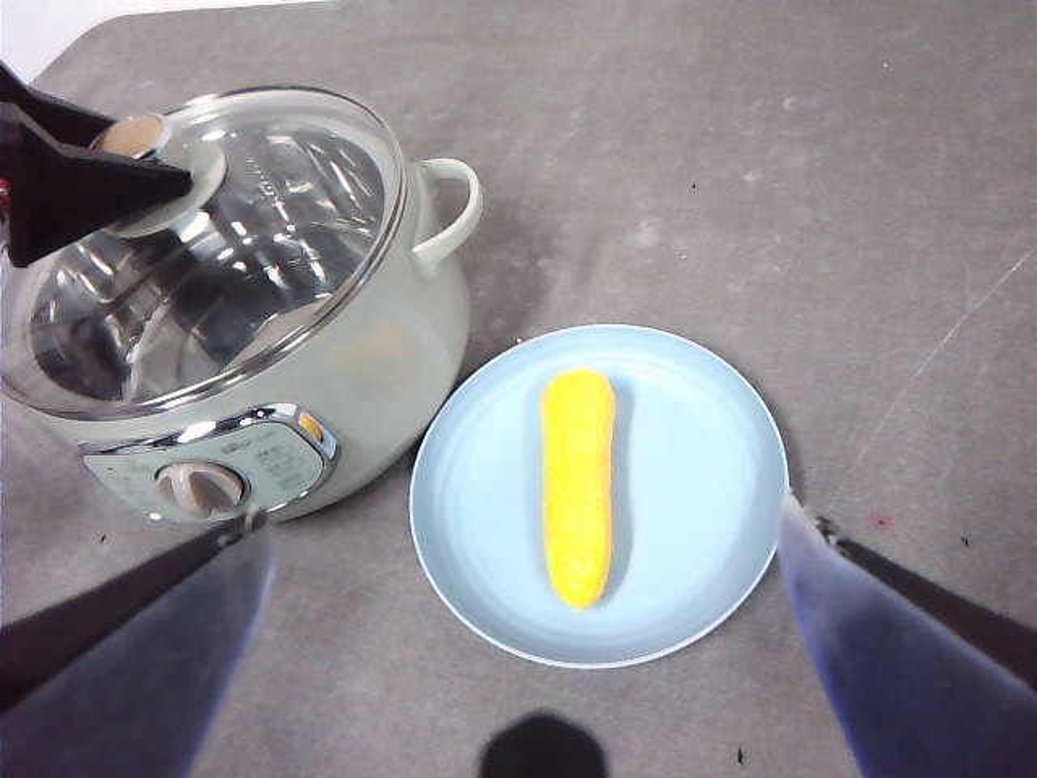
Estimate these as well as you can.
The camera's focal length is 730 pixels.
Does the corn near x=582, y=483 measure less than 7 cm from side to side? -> Yes
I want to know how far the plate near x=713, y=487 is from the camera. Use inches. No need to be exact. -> About 15 in
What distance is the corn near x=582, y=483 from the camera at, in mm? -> About 370 mm
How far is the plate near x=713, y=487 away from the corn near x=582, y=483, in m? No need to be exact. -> About 0.07 m
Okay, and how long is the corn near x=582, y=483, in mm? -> About 130 mm
